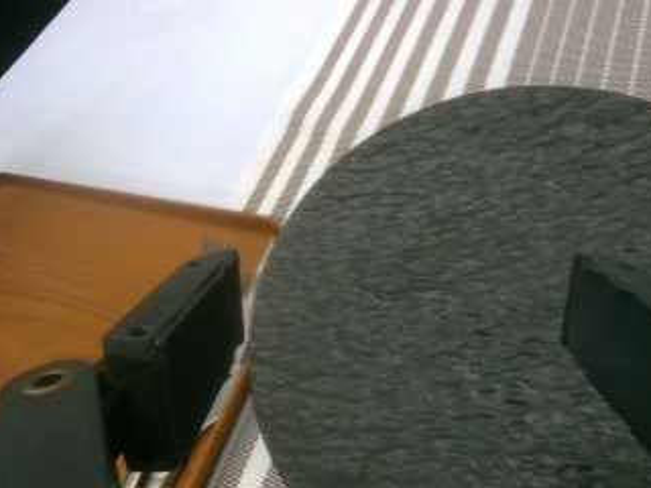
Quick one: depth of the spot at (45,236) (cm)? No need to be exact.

approximately 36 cm

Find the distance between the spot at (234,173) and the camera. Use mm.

approximately 303 mm

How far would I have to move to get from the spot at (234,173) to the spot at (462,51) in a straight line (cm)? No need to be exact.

approximately 17 cm

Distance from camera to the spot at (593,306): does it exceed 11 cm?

nope

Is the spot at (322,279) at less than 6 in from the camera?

nope

